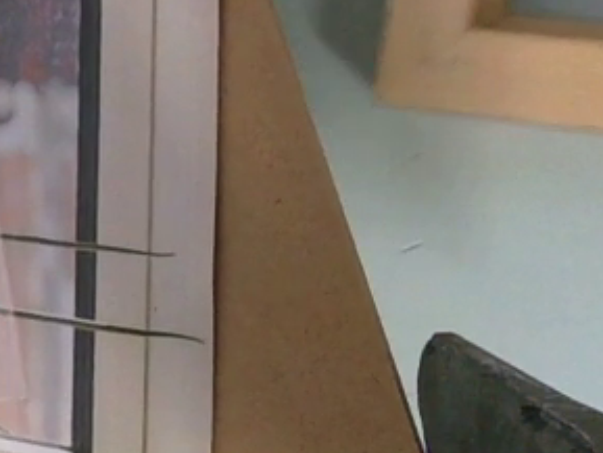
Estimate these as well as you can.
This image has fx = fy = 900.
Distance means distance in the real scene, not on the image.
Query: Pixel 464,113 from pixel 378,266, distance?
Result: roughly 3.6 centimeters
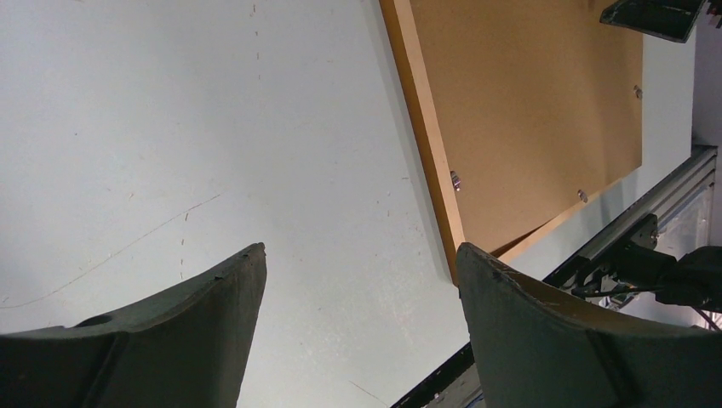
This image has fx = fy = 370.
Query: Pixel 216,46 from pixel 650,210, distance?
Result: roughly 68.4 centimeters
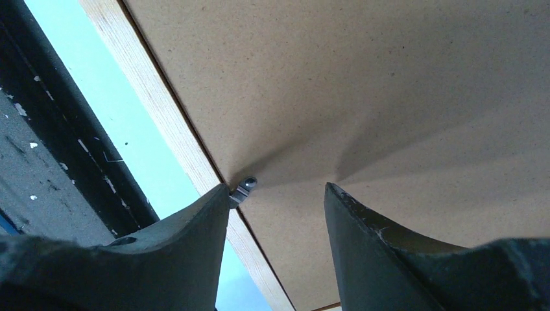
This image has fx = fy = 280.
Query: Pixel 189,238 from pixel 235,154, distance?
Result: roughly 6.9 centimeters
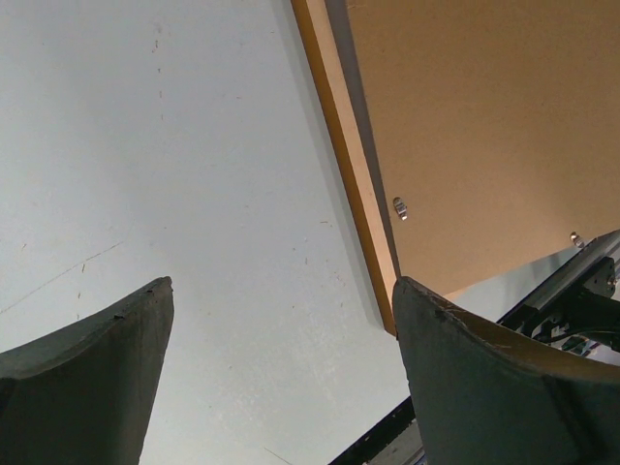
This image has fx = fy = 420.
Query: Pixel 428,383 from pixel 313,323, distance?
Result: roughly 27.7 centimeters
